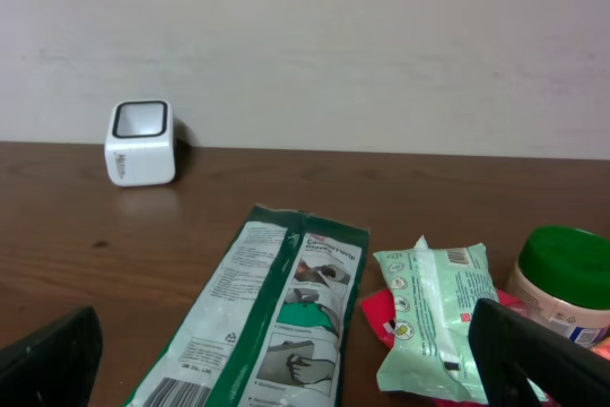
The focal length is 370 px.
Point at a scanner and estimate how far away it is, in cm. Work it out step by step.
Pixel: (141, 144)
Edge pixels: (106, 144), (174, 142)
Size in pixels = √((174 − 106)² + (144 − 142)²) = 68 px
True size ≈ 8.6 cm
Distance = focal length × true size ÷ size in pixels = 370 × 8.6 ÷ 68 = 46.8 cm
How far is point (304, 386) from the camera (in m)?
0.236
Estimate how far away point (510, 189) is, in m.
0.503
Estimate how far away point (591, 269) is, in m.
0.244
